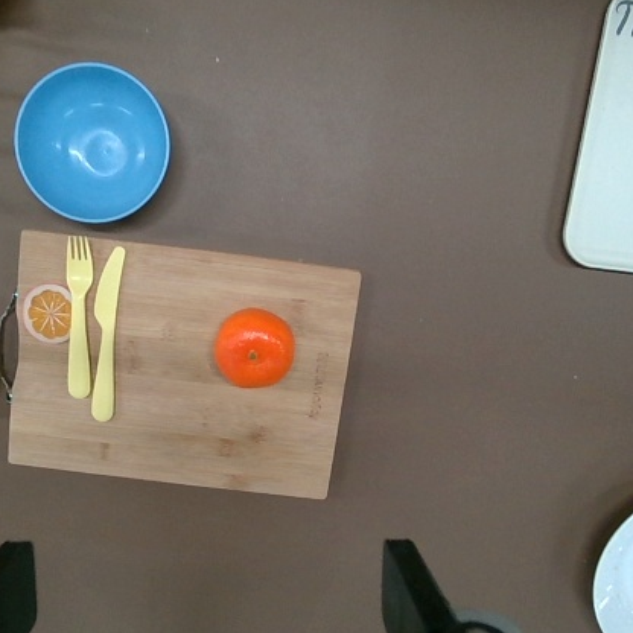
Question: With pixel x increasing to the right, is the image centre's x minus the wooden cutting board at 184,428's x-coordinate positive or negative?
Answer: Positive.

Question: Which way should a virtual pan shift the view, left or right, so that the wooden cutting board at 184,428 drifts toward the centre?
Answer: Left.

